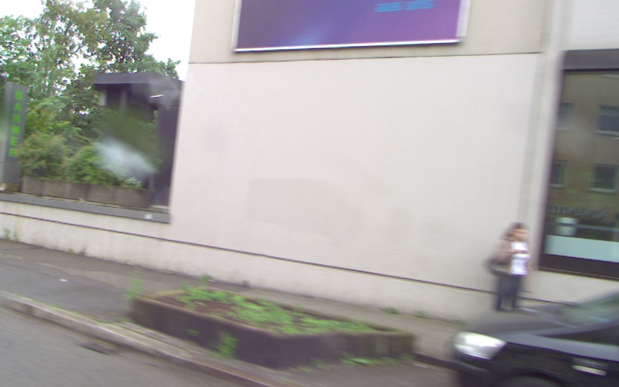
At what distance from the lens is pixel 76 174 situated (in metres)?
11.1

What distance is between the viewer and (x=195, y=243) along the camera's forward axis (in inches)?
386

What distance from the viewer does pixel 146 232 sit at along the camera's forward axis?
33.5 ft

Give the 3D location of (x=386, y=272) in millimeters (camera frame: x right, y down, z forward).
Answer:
(1243, 1255, 8542)

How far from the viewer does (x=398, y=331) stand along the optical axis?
23.6 ft

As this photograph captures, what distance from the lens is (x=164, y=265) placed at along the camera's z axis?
10.0 m

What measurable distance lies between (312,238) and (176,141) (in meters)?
3.89

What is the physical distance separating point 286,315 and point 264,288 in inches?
115

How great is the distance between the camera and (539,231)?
7916 mm

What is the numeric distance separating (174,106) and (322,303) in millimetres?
5345

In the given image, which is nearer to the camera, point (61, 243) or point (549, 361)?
point (549, 361)

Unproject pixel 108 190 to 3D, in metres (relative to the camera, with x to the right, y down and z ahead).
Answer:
(-4.46, -0.07, 10.78)

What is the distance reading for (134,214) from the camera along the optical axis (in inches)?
405

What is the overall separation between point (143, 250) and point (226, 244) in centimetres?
197

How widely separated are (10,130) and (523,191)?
38.4 feet

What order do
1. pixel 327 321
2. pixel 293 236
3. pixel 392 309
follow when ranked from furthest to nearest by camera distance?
pixel 293 236
pixel 392 309
pixel 327 321

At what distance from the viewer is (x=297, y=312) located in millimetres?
6732

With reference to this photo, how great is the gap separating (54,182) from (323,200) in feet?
21.6

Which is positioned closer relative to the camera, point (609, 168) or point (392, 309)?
point (392, 309)

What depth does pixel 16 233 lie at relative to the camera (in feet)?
37.8

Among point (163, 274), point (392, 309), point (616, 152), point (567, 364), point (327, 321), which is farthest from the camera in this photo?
point (616, 152)

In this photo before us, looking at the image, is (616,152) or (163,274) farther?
(616,152)

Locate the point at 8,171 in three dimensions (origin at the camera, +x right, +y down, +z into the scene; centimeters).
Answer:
(-775, -57, 1223)
